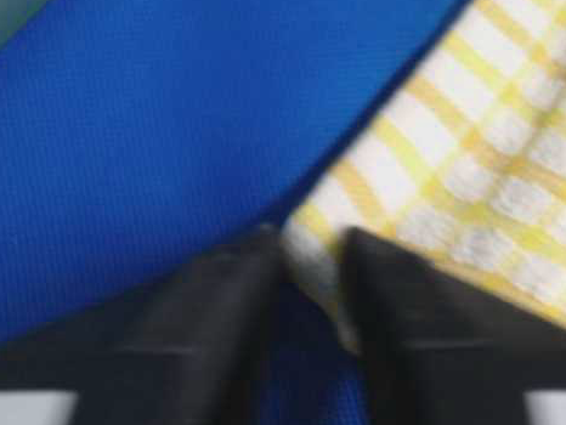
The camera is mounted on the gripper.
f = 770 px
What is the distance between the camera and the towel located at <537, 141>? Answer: 0.177 metres
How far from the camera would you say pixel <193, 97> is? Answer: 0.167 metres
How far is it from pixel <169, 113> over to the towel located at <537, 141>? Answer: 0.084 metres
